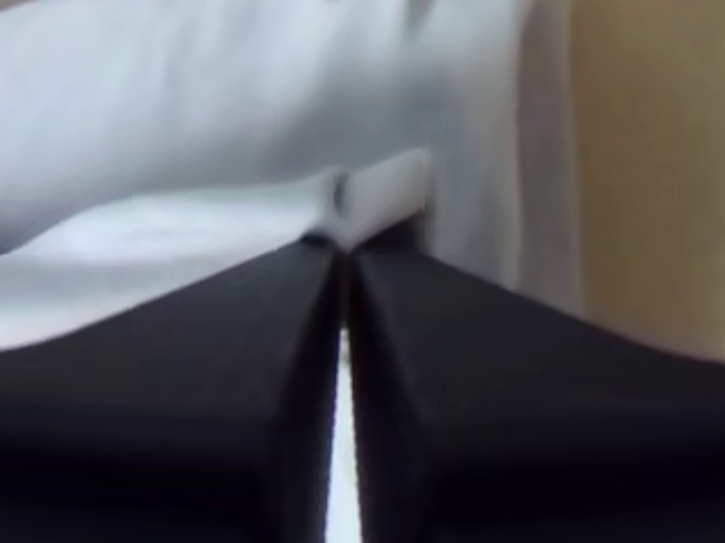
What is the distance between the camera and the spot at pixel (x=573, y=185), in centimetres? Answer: 18.9
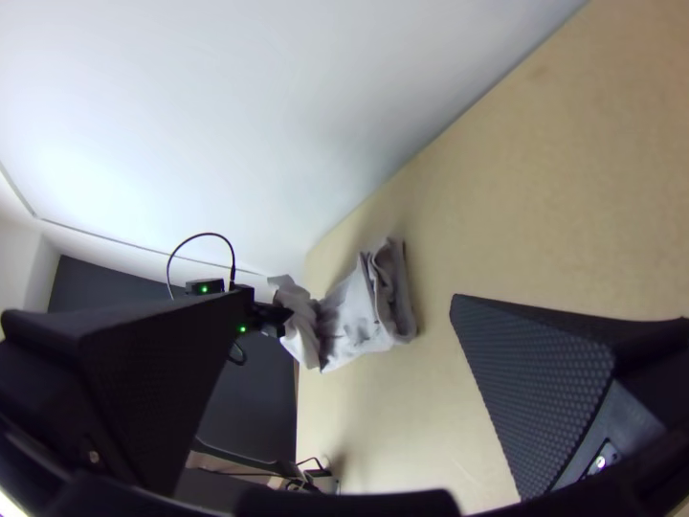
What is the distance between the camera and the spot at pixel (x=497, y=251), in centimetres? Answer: 38.6
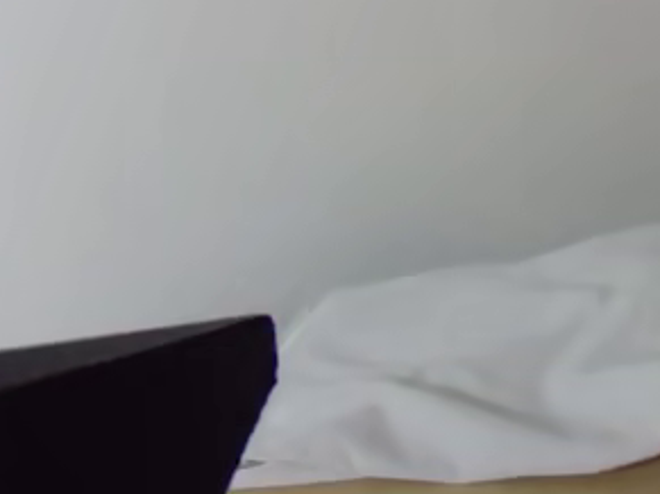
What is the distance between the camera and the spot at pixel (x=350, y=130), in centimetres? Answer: 57.8
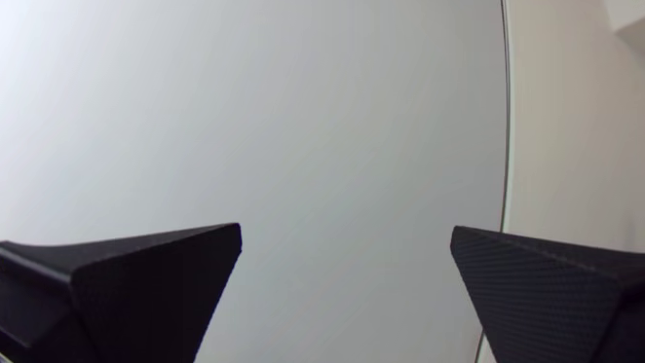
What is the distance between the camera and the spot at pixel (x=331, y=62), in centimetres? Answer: 61.0
